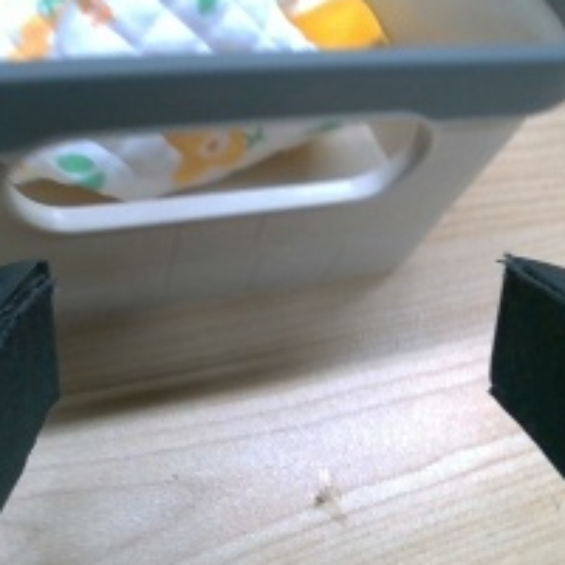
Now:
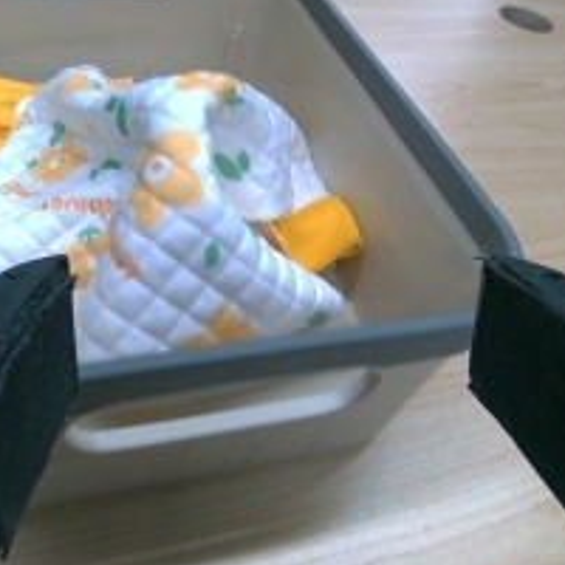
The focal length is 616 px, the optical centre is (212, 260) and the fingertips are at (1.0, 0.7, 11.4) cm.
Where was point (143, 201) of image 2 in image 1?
out of view
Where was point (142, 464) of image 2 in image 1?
[118, 268]
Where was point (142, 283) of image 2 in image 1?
[116, 31]
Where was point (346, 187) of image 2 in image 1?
out of view
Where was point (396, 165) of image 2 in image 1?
out of view
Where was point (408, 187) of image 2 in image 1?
out of view
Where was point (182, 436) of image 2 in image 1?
[170, 217]
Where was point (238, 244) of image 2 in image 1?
out of view
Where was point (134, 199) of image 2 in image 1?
out of view
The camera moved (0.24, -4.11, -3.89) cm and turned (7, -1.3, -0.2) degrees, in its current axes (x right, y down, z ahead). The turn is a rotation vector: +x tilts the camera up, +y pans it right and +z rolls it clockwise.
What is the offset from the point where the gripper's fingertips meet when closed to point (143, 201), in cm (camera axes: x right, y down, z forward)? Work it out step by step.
In image 1: out of view, so can't triangulate
Depth by eye ≈ 18.4 cm
Right of the camera = (x - centre x) × depth / focal length = (143 - 212) × 18.4 / 616 = -2.1 cm
Down from the camera = (y - centre y) × depth / focal length = (201 - 260) × 18.4 / 616 = -1.8 cm
From the fingertips = (right, down, depth) - fingertips = (-2.1, -1.8, 18.4) - (1.0, 0.7, 11.4) = (-3.1, -2.5, 7.0) cm
Between the fingers? no
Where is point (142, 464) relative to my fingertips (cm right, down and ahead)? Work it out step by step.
In image 1: (118, 268)
Lens distortion: small
Without the rotation = (118, 268) rotated by (-7, 1.3, 0.2) degrees = (131, 343)
Disparity in y = 343 - 464 = -121 px
Pixels from centre = 343 - 260 = 83 px
Depth = (focal length × move down - pixels from centre × move ahead) / disparity = (616 × (-4.11) - 83 × (-3.89)) / (-121) = (-2531.76 - (-322.87)) / (-121) = -2208.89 / (-121) = 18.3 cm
Right of the camera = (x - centre x) × depth / focal length = (142 - 212) × 18.3 / 616 = -2.1 cm
Down from the camera = (y - centre y) × depth / focal length = (464 - 260) × 18.3 / 616 = 6.1 cm
From the fingertips = (right, down, depth) - fingertips = (-2.1, 6.1, 18.3) - (1.0, 0.7, 11.4) = (-3.1, 5.4, 6.9) cm
Between the fingers? no
